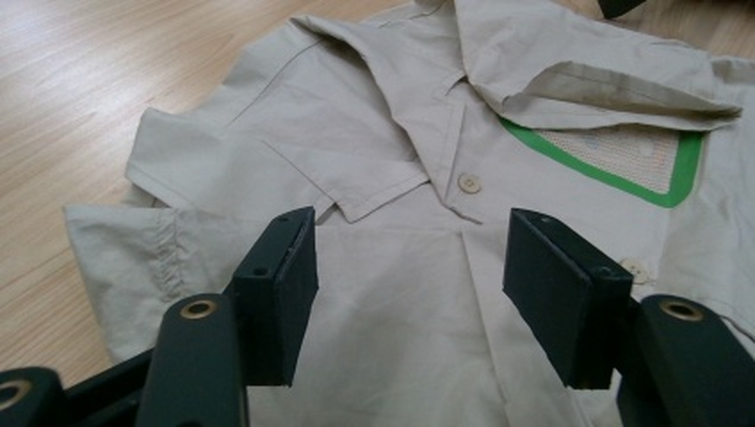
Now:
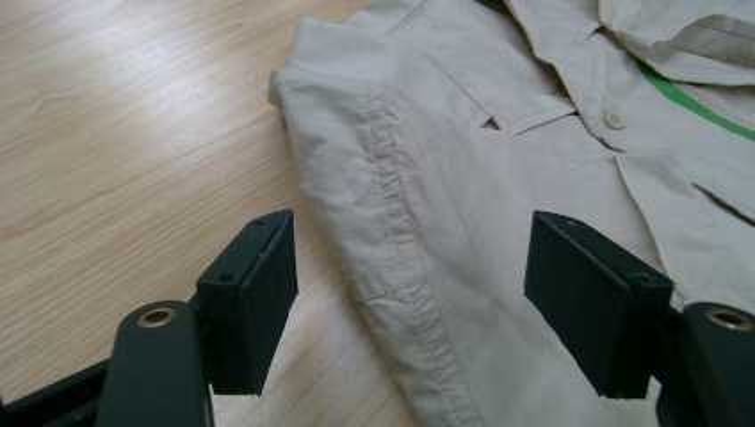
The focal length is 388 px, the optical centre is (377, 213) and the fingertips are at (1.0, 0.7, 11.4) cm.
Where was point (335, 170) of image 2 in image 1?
[123, 318]
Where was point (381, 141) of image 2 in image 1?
[172, 279]
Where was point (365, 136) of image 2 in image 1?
[157, 273]
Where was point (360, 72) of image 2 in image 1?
[192, 172]
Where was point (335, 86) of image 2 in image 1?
[121, 222]
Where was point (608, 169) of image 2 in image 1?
[455, 245]
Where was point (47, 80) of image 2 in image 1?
out of view
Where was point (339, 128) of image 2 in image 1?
[129, 268]
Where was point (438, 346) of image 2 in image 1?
out of view
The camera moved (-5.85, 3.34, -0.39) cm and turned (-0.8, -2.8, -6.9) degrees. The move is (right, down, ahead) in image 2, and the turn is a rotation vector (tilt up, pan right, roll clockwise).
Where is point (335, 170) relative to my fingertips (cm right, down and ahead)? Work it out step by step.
Match in image 1: (123, 318)
Lens distortion: small
Without the rotation = (123, 318) rotated by (0.8, 2.8, 6.9) degrees = (140, 280)
Shift in x = 140 − 335 = -195 px
Pixels from centre = 140 − 377 = -237 px
Depth = (focal length × move right − pixels from centre × move ahead) / shift = (388 × (-5.85) − (-237) × (-0.39)) / (-195) = (-2269.8 − 92.43) / (-195) = -2362.23 / (-195) = 12.1 cm
Right of the camera = (x − centre x) × depth / focal length = (335 − 377) × 12.1 / 388 = -1.3 cm
Down from the camera = (y − centre y) × depth / focal length = (170 − 213) × 12.1 / 388 = -1.3 cm
Offset = (right, down, depth) − fingertips = (-1.3, -1.3, 12.1) − (1.0, 0.7, 11.4) = (-2.3, -2.0, 0.7) cm
Would the fingertips close on that exact spot? maybe
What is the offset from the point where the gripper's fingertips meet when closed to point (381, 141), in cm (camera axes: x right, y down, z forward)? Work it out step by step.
Match in image 1: (172, 279)
Lens distortion: small
Without the rotation = (172, 279) rotated by (0.8, 2.8, 6.9) degrees = (190, 249)
Shift in x = 190 − 381 = -191 px
Pixels from centre = 190 − 377 = -187 px
Depth = (focal length × move right − pixels from centre × move ahead) / shift = (388 × (-5.85) − (-187) × (-0.39)) / (-191) = (-2269.8 − 72.93) / (-191) = -2342.73 / (-191) = 12.3 cm
Right of the camera = (x − centre x) × depth / focal length = (381 − 377) × 12.3 / 388 = 0.1 cm
Down from the camera = (y − centre y) × depth / focal length = (141 − 213) × 12.3 / 388 = -2.3 cm
Offset = (right, down, depth) − fingertips = (0.1, -2.3, 12.3) − (1.0, 0.7, 11.4) = (-0.9, -3.0, 0.9) cm
Would the fingertips close on that exact spot? no
